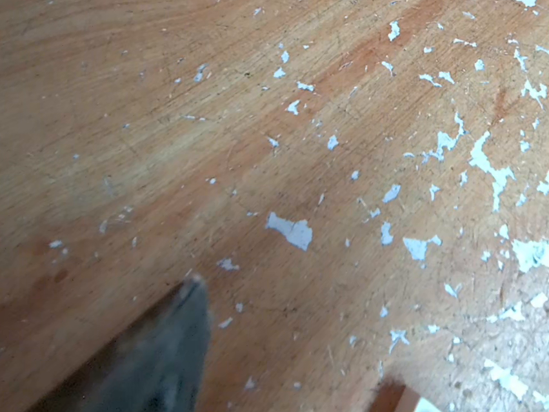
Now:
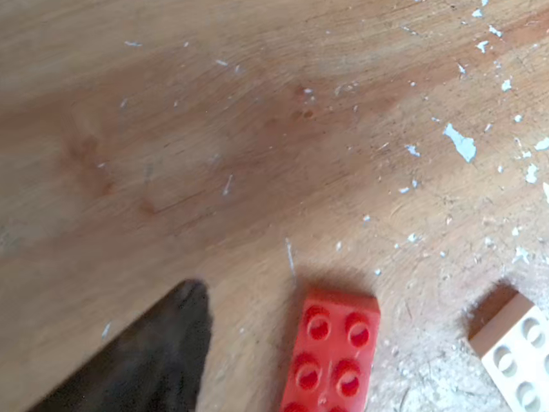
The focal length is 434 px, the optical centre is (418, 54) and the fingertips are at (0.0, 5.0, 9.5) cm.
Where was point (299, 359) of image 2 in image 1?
out of view
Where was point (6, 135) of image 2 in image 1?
out of view
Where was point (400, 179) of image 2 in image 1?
[219, 310]
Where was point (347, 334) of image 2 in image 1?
out of view
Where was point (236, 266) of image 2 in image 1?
out of view
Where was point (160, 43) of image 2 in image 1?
out of view
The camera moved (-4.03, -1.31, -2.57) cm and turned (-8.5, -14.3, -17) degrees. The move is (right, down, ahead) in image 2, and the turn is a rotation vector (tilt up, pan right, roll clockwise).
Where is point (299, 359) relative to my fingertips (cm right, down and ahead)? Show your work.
Same point in image 1: out of view, so can't triangulate
Estimated depth ≈ 17.1 cm
Right of the camera ≈ -4.7 cm
Down from the camera ≈ 11.3 cm
From the fingertips = (right, down, depth) − fingertips = (-4.7, 11.3, 17.1) − (0.0, 5.0, 9.5) = (-4.7, 6.3, 7.6) cm
Between the fingers? no
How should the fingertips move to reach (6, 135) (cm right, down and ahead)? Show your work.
Same point in image 1: out of view, so can't triangulate
Estimated depth ≈ 18.3 cm
Right of the camera ≈ -17.4 cm
Down from the camera ≈ 3.2 cm
From the fingertips = (right, down, depth) − fingertips = (-17.4, 3.2, 18.3) − (0.0, 5.0, 9.5) = (-17.4, -1.8, 8.8) cm
Between the fingers? no
